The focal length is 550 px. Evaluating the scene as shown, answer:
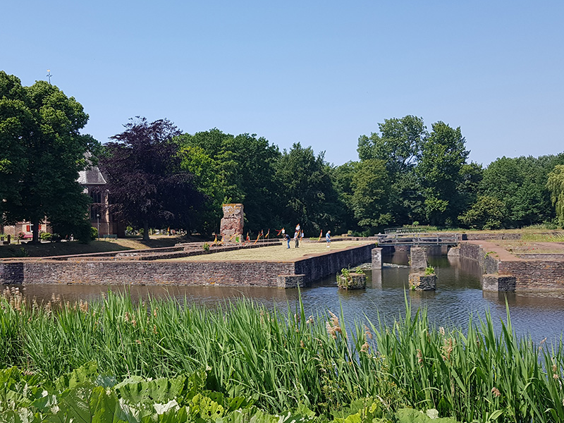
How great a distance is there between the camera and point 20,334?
5794mm

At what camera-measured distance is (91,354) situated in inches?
187

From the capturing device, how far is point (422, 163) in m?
68.4

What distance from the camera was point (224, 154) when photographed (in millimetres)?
50533

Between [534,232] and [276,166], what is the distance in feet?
87.8

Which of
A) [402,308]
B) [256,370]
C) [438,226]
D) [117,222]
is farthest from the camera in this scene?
[438,226]

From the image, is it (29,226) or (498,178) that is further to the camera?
(498,178)

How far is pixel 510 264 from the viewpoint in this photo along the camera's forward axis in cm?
1674

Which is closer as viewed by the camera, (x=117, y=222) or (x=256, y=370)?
(x=256, y=370)

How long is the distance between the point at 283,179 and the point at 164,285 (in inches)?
1531

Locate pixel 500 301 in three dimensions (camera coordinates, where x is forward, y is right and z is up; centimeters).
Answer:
(1485, 571, -238)

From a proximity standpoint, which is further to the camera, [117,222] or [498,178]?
[498,178]

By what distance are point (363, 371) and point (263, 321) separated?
4.36 ft

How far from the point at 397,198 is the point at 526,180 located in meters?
14.2

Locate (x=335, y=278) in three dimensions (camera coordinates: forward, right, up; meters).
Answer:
(21.12, 2.01, -2.60)

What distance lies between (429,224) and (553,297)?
5022 centimetres

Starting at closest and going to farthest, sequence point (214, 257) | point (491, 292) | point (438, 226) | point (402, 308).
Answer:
1. point (402, 308)
2. point (491, 292)
3. point (214, 257)
4. point (438, 226)

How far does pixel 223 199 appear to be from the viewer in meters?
47.4

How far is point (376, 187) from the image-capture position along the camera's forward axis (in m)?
62.3

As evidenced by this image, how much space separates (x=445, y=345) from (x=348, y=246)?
84.3ft

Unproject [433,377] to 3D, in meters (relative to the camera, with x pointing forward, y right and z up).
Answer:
(3.78, 1.03, -1.13)

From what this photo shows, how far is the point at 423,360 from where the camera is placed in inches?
153

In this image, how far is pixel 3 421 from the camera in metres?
1.88
